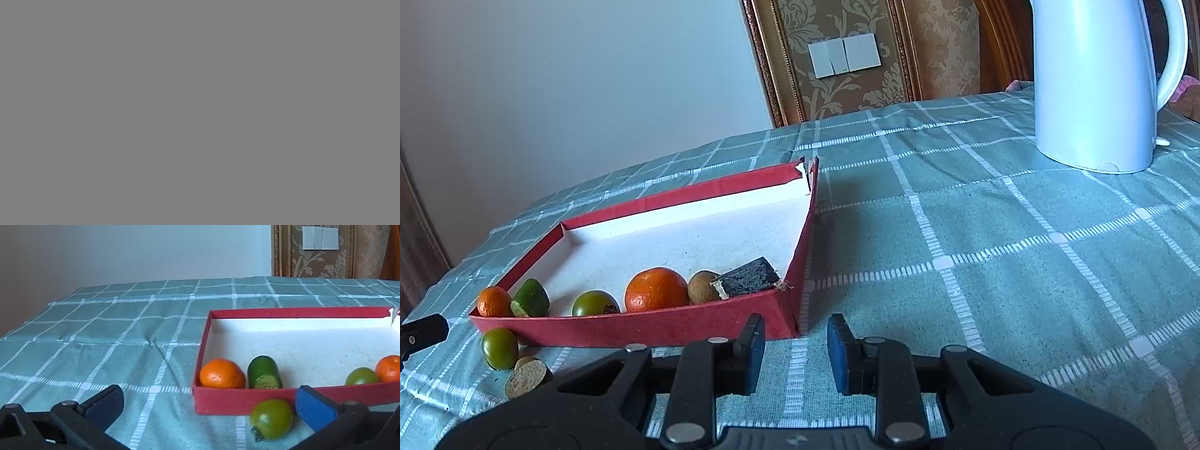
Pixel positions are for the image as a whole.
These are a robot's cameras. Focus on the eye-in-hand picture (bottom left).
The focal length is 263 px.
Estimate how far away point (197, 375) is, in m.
0.24
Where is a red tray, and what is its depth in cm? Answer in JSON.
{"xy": [348, 394], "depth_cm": 20.6}
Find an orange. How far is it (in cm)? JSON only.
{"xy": [222, 374], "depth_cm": 22.6}
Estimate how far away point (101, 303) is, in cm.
56.3
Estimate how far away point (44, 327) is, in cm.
45.1
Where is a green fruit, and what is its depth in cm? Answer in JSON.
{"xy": [271, 419], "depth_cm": 18.9}
